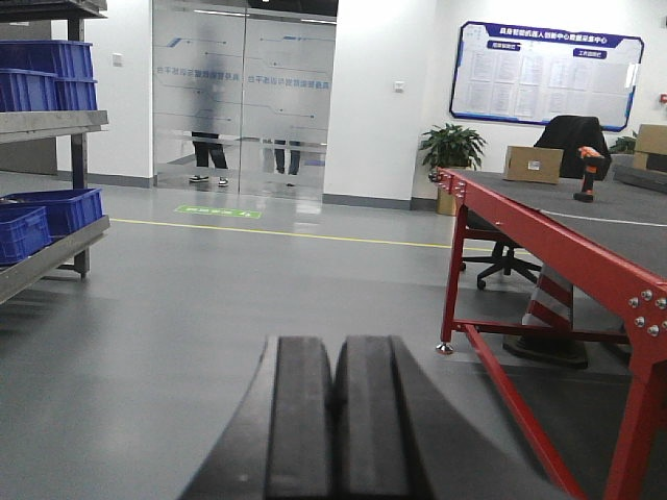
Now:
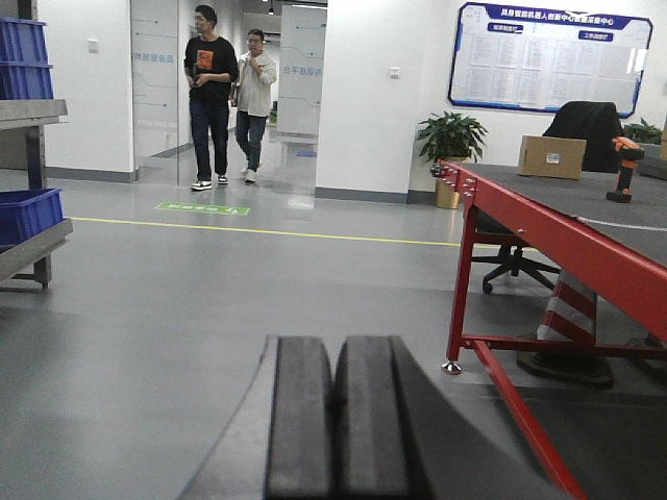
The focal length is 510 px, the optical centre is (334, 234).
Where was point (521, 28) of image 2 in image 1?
[519, 46]
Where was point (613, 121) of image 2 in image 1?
[596, 133]
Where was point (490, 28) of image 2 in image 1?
[489, 46]
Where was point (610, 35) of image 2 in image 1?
[603, 53]
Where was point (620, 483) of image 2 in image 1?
[585, 441]
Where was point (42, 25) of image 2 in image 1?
[89, 45]
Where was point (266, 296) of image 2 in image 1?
[279, 288]
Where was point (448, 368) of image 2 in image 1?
[442, 348]
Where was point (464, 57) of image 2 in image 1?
[465, 73]
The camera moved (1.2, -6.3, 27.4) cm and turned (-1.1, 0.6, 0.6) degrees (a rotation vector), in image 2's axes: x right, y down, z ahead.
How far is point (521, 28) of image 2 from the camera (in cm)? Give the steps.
In image 1: (519, 46)
Lens distortion: small
With the camera's turn undone = (519, 46) rotated by (1.1, -0.6, -0.6) degrees = (512, 34)
Disparity in x = 512 − 521 = -9 px, too small to triangulate
Depth ≈ 484.3 cm
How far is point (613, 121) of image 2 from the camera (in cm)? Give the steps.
In image 1: (596, 133)
Lens distortion: small
With the camera's turn undone = (596, 133) rotated by (1.1, -0.6, -0.6) degrees = (589, 121)
Disparity in x = 589 − 613 = -24 px
Pixels from centre = 589 − 334 = 255 px
Depth = (focal length × move right − pixels from centre × move ahead) ÷ disparity = (510 × 1.2 − 255 × 27.4) ÷ (-24) = (612 − 6987) ÷ (-24) = -6375 ÷ (-24) = 265.6 cm
